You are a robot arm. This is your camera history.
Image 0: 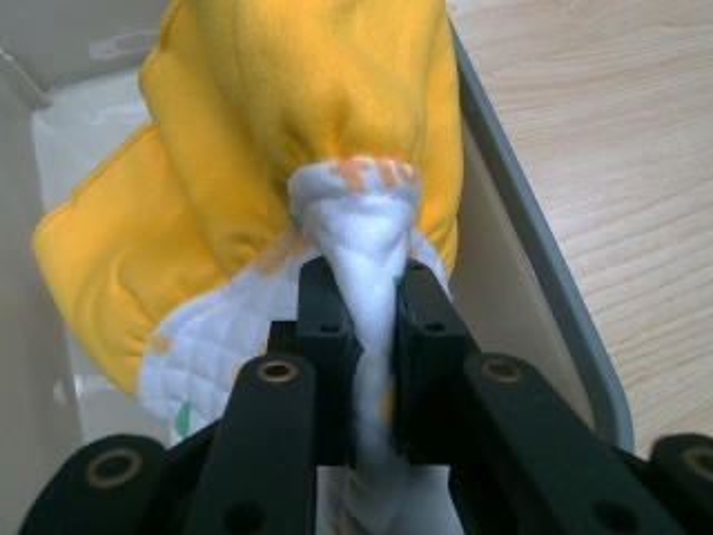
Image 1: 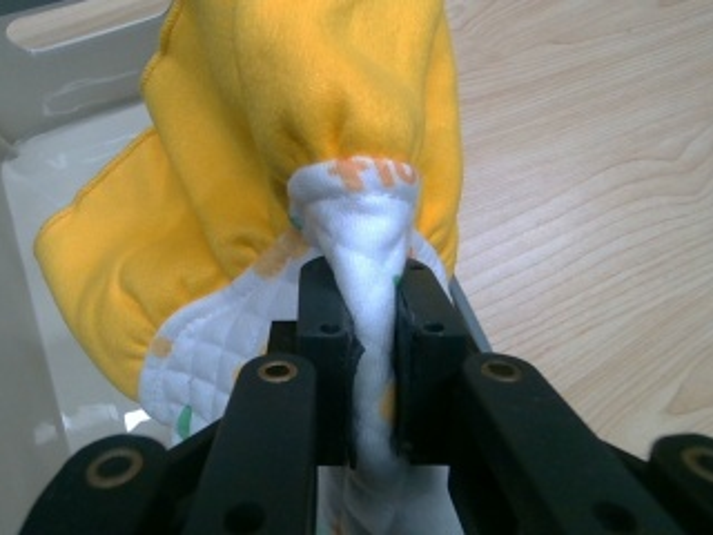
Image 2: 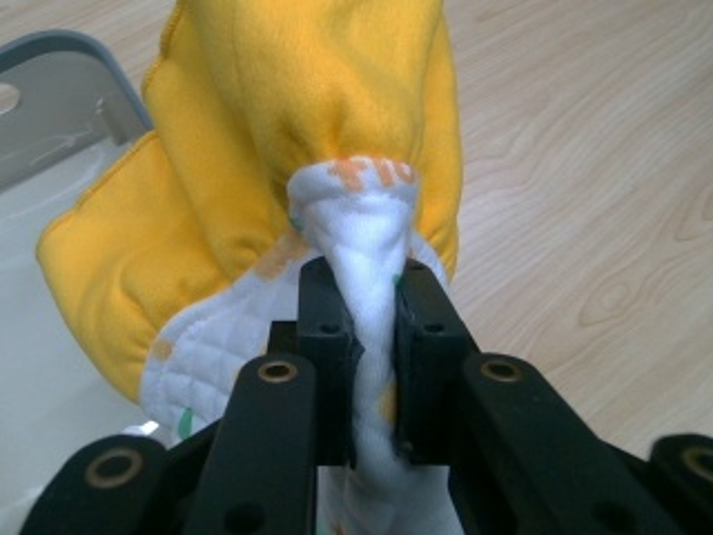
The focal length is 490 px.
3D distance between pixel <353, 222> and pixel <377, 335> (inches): 0.8
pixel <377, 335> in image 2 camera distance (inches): 3.5
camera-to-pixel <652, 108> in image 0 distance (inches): 11.2
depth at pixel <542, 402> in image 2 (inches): 2.6
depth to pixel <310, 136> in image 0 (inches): 3.5
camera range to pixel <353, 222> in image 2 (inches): 3.6
